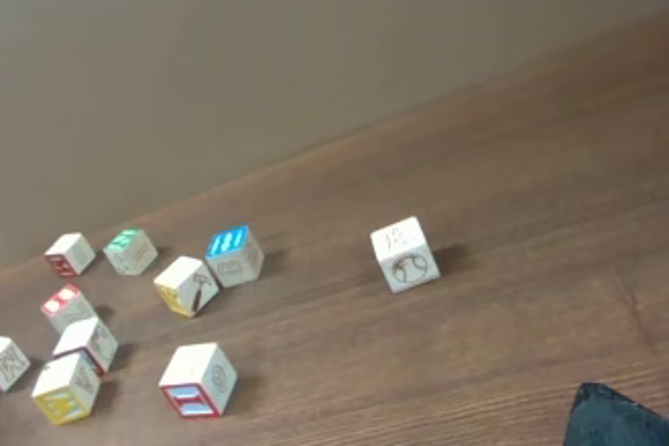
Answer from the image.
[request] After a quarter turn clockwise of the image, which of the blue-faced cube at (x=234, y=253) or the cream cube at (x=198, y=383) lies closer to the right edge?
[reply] the blue-faced cube
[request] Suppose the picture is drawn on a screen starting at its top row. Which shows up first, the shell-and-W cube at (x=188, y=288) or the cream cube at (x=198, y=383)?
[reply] the shell-and-W cube
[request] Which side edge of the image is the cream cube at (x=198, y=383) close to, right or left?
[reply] left
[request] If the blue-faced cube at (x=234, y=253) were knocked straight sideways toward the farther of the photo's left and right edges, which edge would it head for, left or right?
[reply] right
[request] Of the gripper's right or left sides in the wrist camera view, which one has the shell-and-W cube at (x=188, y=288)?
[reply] left
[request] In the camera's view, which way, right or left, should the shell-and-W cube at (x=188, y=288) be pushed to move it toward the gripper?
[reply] right
